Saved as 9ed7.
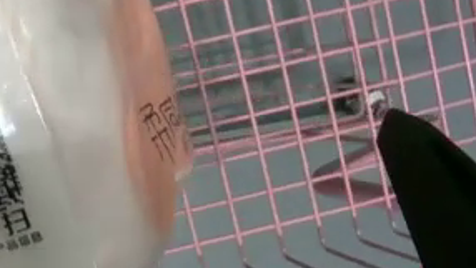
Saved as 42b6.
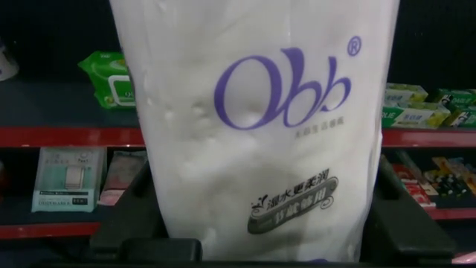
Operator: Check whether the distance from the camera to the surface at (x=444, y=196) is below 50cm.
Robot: No
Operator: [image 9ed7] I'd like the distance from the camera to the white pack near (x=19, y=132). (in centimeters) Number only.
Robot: 12.4
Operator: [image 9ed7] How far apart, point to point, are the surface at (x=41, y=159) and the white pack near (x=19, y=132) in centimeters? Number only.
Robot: 0.8
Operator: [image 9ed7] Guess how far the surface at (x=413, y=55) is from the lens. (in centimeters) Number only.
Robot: 101.6
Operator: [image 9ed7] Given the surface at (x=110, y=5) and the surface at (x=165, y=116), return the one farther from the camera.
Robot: surface at (x=165, y=116)
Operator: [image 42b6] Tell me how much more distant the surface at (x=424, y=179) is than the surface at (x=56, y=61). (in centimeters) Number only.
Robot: 34.8
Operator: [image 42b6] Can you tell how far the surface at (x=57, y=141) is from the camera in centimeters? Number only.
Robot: 46.0
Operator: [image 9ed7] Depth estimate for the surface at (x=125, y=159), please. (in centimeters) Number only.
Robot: 14.9
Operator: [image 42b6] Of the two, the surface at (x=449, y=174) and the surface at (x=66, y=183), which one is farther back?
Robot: surface at (x=449, y=174)
